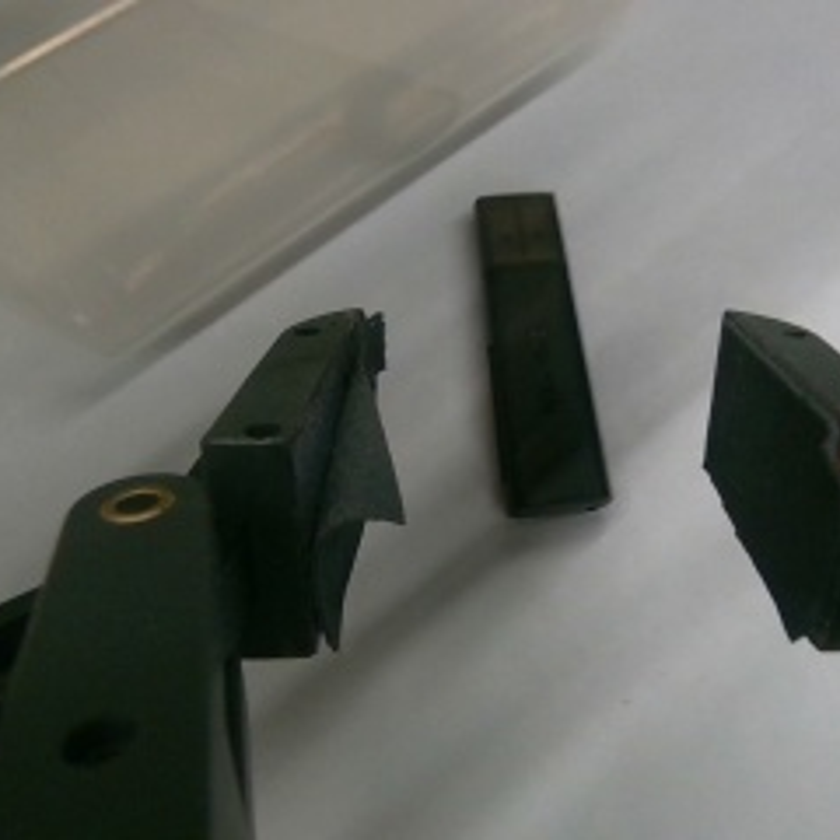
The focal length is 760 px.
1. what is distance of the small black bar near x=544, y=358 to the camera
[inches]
Depth: 5 inches.
